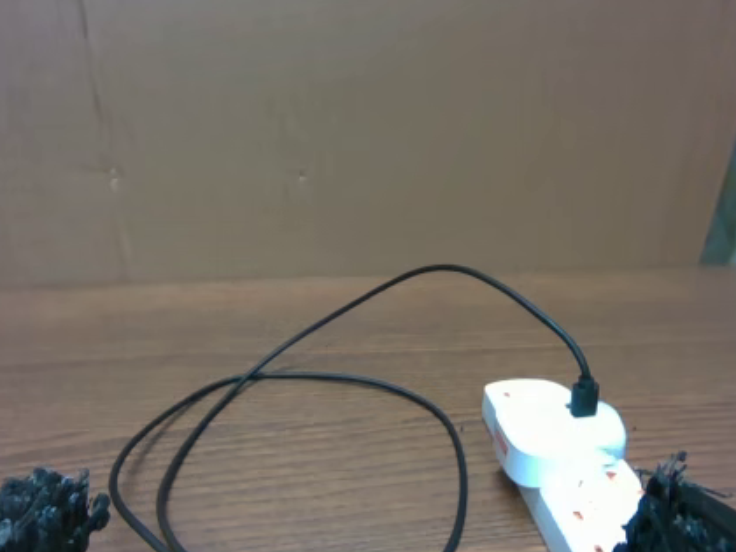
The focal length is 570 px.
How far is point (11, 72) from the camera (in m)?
0.526
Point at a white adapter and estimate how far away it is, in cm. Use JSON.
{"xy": [558, 449], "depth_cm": 30.6}
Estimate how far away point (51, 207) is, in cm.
58.1
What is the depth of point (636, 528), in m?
0.096
